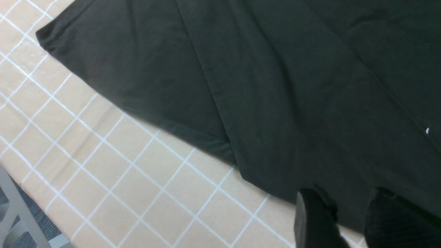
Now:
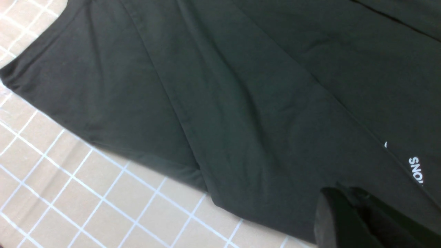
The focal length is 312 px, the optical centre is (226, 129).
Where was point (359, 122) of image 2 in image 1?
[401, 105]
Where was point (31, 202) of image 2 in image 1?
[63, 162]
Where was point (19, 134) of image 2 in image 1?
[53, 95]
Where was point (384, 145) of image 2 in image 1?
[426, 131]
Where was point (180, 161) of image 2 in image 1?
[209, 133]
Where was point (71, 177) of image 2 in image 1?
[102, 141]
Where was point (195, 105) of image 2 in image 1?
[229, 77]
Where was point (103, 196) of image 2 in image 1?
[132, 161]
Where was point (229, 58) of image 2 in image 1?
[267, 31]
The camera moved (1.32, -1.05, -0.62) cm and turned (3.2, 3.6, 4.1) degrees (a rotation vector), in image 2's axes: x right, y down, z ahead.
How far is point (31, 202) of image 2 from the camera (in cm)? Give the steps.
Same point in image 1: (63, 162)
Lens distortion: small
Without the rotation = (63, 162) rotated by (-3.2, -3.6, -4.1) degrees = (39, 194)
Disparity in x = 39 - 31 = 8 px, too small to triangulate
Depth ≈ 36.9 cm
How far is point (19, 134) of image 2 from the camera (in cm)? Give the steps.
Same point in image 1: (53, 95)
Lens distortion: small
Without the rotation = (53, 95) rotated by (-3.2, -3.6, -4.1) degrees = (26, 125)
Disparity in y = 125 - 134 = -9 px, too small to triangulate
Depth ≈ 39.7 cm
